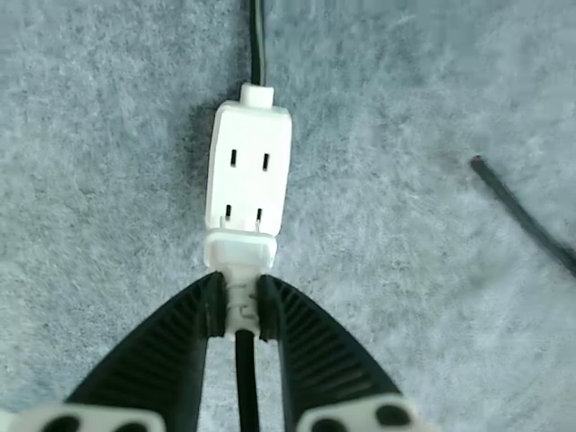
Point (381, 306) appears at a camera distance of 220 millimeters.
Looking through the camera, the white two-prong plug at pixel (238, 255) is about 138 millimeters away.
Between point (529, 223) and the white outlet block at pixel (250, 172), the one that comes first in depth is the white outlet block at pixel (250, 172).
